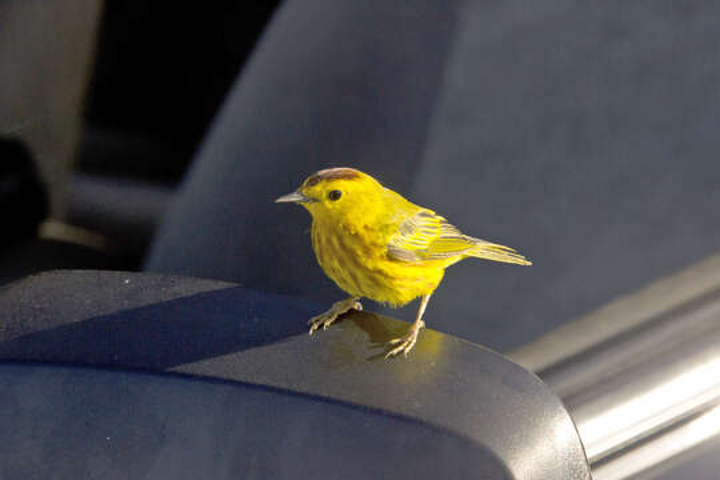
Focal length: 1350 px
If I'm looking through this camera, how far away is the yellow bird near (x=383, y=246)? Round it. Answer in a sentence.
From the viewpoint of this photo, the yellow bird near (x=383, y=246) is 0.59 meters away.
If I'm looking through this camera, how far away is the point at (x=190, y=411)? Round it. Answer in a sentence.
From the viewpoint of this photo, the point at (x=190, y=411) is 0.61 meters away.
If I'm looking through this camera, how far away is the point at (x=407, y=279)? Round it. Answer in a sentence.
From the viewpoint of this photo, the point at (x=407, y=279) is 0.60 meters away.
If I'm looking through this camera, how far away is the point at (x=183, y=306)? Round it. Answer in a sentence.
From the viewpoint of this photo, the point at (x=183, y=306) is 0.65 meters away.
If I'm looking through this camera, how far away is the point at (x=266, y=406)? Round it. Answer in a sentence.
From the viewpoint of this photo, the point at (x=266, y=406) is 0.60 meters away.
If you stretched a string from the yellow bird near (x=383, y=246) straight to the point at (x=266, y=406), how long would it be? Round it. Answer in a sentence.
The direct distance between the yellow bird near (x=383, y=246) and the point at (x=266, y=406) works out to 0.09 meters.
